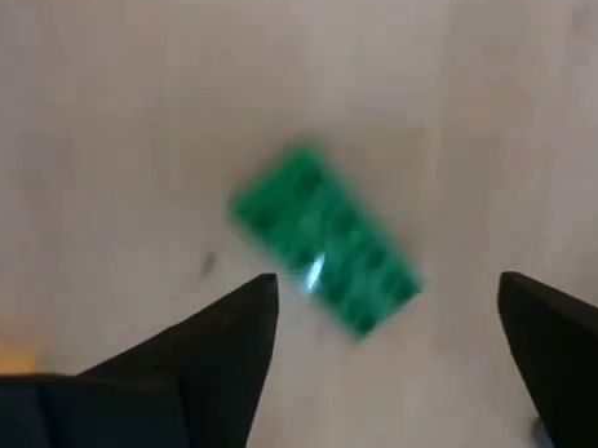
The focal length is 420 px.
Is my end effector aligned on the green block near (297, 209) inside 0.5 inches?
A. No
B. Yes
A
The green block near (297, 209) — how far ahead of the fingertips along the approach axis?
19 millimeters.
